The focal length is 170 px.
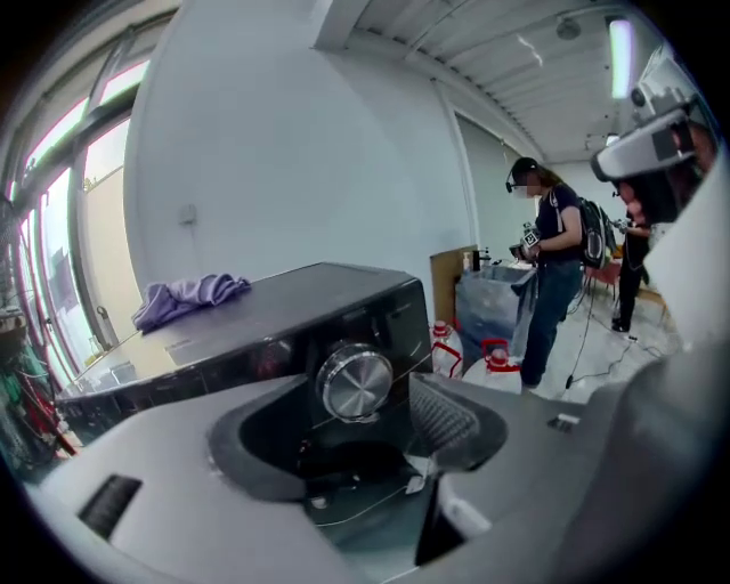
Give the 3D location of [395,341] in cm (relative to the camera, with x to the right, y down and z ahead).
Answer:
(3.1, 4.9, 16.1)

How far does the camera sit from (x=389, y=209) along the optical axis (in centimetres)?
95.0

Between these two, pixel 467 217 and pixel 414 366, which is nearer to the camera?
pixel 414 366

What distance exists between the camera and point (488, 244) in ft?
5.58

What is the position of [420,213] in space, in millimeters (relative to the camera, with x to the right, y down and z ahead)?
(378, -513, 1053)

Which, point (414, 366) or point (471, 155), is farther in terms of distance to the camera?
point (471, 155)

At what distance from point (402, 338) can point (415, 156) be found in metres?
1.27

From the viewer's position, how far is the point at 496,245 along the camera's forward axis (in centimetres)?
179.2

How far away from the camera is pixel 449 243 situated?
1227 millimetres

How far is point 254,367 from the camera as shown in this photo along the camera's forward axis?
0.12 meters

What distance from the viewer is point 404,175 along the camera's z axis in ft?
3.11

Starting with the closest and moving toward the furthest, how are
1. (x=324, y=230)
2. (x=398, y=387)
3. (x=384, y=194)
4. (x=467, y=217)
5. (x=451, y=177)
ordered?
(x=398, y=387)
(x=324, y=230)
(x=384, y=194)
(x=451, y=177)
(x=467, y=217)

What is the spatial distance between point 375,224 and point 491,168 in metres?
2.01

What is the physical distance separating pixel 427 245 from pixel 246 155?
45.99 inches

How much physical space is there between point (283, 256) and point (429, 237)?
0.94 m

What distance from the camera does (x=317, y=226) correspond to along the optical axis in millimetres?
801

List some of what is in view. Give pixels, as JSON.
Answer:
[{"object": "person", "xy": [553, 262]}]

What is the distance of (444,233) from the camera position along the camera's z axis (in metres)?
1.18
